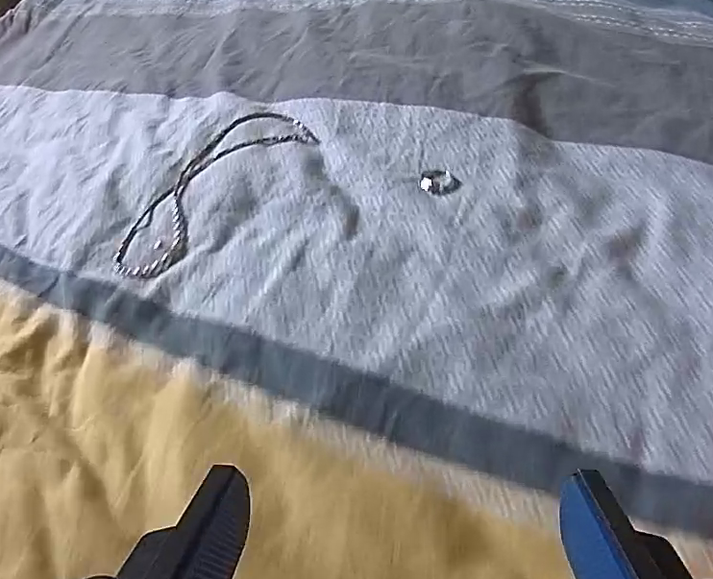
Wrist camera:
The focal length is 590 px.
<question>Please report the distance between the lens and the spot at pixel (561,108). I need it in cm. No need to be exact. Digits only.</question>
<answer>34</answer>
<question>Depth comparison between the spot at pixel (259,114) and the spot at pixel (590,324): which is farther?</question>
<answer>spot at pixel (259,114)</answer>
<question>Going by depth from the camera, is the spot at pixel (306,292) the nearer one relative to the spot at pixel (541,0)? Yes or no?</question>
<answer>yes</answer>
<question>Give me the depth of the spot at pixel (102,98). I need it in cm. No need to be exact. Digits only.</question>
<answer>48</answer>
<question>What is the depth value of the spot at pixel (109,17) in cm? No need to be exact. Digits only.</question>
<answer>63</answer>
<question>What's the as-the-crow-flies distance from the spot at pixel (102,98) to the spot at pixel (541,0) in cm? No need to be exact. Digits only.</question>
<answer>39</answer>
